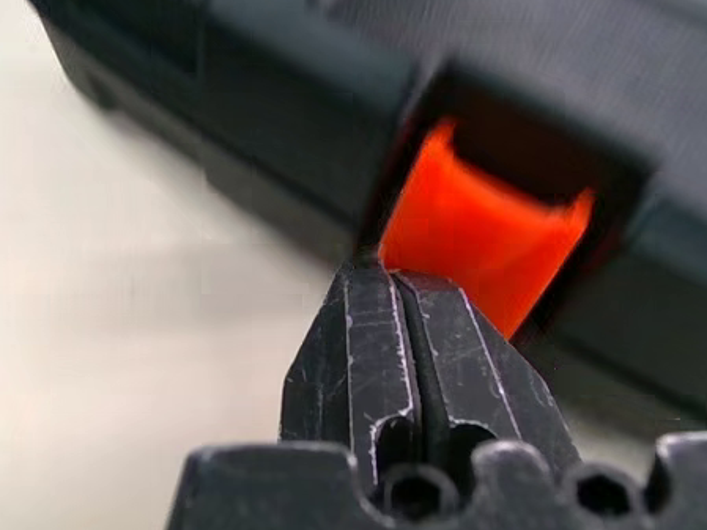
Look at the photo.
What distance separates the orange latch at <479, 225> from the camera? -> 3.8 inches.
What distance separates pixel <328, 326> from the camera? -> 2.9 inches.
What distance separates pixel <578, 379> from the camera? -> 4.7 inches.
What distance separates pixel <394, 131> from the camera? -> 4.0 inches.
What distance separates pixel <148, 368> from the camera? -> 5.0 inches.
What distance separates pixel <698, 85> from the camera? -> 4.2 inches.
